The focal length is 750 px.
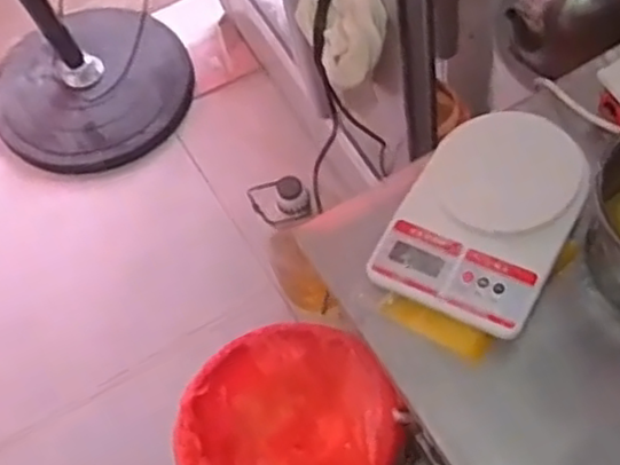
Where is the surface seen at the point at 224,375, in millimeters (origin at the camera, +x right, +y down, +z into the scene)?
(-126, 226, 1206)

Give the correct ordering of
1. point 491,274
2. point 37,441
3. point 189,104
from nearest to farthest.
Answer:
point 491,274, point 37,441, point 189,104

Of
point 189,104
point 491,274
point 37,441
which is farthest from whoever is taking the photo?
point 189,104

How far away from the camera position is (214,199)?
1.670m

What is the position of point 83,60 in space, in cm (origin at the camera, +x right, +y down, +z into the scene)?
(-46.5, -36.2, 178.3)

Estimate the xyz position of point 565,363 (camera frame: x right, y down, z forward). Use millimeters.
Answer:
(227, 116, 629)

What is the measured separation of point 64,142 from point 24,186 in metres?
0.132

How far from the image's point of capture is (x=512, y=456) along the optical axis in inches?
23.97

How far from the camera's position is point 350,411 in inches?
46.24

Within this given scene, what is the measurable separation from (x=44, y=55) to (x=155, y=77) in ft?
0.998

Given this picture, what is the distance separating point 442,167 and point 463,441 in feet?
0.834

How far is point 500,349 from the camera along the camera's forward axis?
0.647 meters

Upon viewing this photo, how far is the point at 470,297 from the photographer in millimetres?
640

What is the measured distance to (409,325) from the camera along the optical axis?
26.10 inches

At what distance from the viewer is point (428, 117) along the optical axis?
38.99 inches

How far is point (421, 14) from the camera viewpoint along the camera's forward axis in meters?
0.843

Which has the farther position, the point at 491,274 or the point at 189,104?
the point at 189,104

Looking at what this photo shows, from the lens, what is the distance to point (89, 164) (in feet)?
5.806

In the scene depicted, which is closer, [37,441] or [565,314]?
[565,314]

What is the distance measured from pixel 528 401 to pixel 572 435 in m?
0.048

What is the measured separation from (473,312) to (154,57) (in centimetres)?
135.4

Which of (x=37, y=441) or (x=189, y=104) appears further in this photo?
(x=189, y=104)

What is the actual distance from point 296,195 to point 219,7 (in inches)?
32.04
